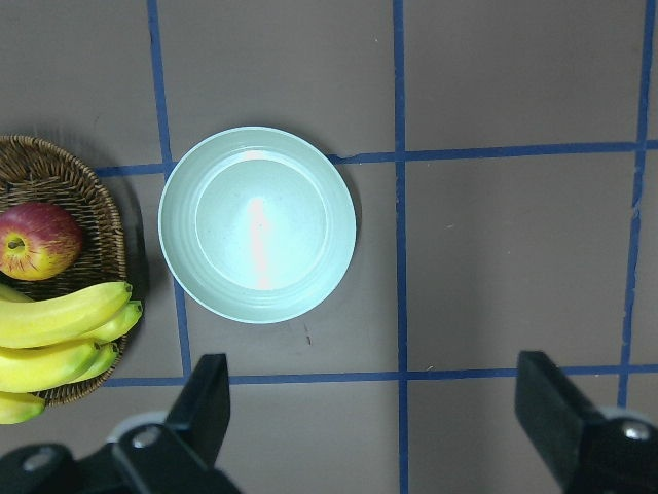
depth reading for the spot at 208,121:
0.485 m
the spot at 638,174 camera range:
0.483 m
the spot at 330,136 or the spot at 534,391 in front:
the spot at 534,391
